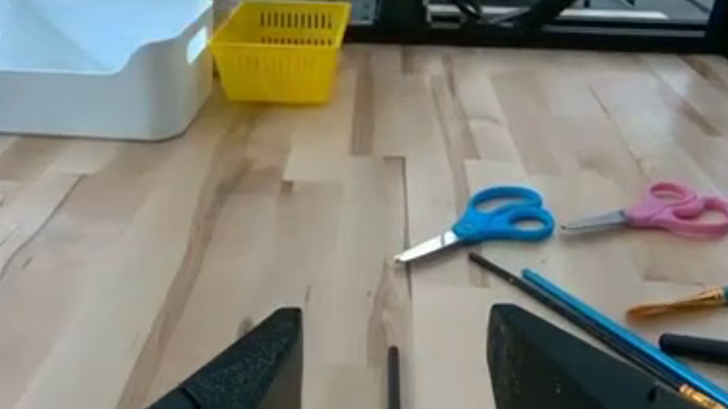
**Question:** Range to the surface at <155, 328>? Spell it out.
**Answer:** Thirty-one centimetres.

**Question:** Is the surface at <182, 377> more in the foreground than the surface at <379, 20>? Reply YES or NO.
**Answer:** YES.

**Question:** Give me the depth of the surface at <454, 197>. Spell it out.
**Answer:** Forty-four centimetres.

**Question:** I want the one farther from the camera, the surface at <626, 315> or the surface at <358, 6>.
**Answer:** The surface at <358, 6>.

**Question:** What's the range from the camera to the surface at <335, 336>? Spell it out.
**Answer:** Thirty-one centimetres.

